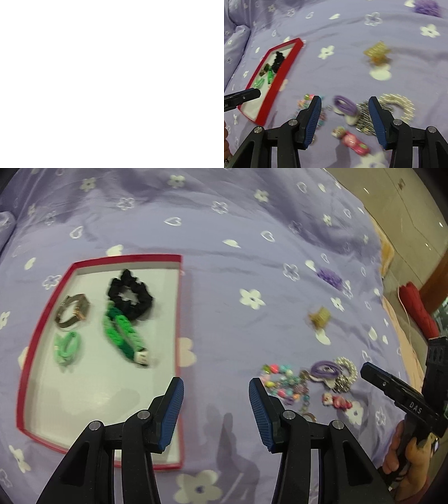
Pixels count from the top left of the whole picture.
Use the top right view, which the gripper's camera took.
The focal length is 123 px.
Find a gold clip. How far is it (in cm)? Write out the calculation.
Position in the image: (378, 52)
Endpoints: (372, 45), (386, 63)
Apparent size = sqrt((386 - 372)^2 + (63 - 45)^2) = 23 px
Real size ≈ 4.1 cm
Distance = focal length * real size / apparent size = 123 * 4.1 / 23 = 21.9 cm
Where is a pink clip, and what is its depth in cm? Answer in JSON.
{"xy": [353, 142], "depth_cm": 13.7}
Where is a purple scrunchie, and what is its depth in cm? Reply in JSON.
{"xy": [428, 6], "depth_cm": 21.9}
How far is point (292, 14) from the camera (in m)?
0.53
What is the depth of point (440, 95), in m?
0.13
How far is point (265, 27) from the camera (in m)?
0.60
